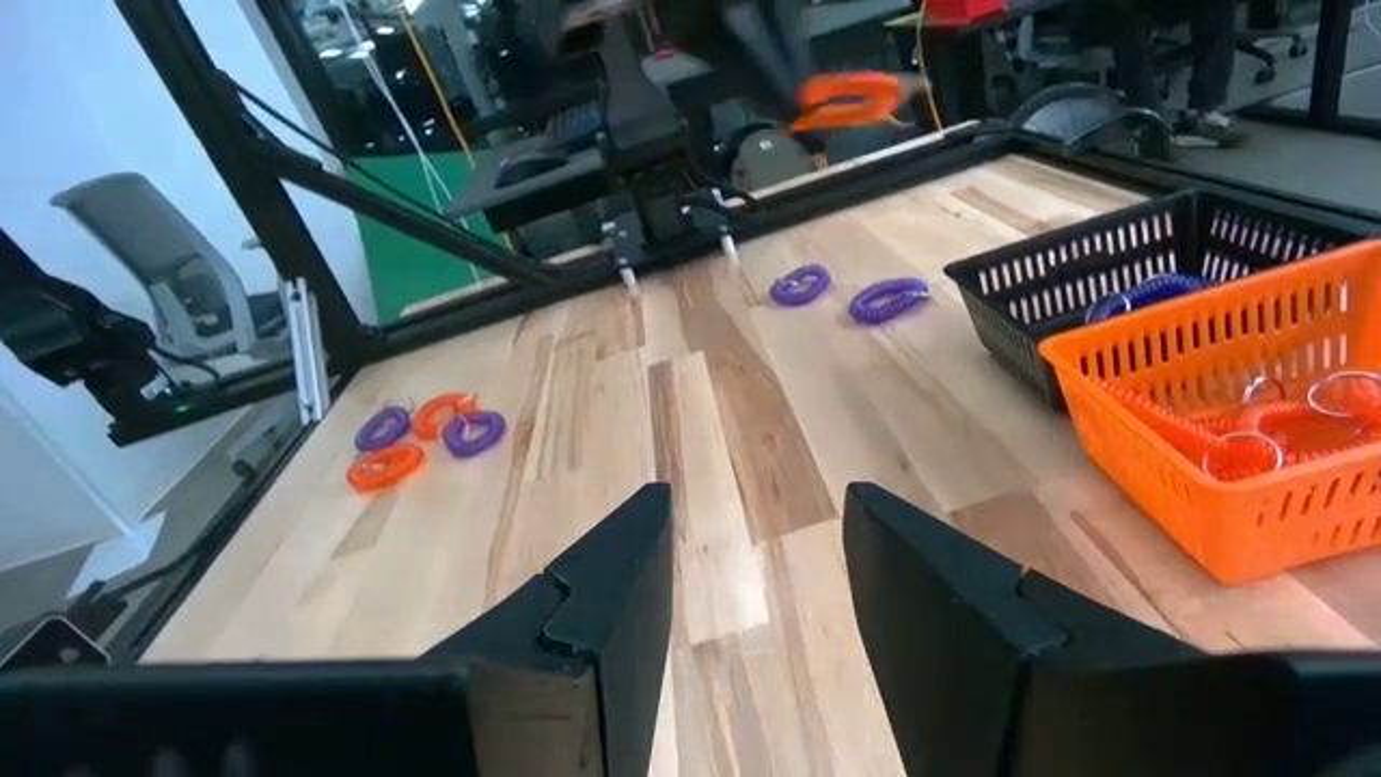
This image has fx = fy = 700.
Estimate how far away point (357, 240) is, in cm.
270.2
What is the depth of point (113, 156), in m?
2.645
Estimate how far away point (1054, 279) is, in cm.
40.5
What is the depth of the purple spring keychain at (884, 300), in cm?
52.5
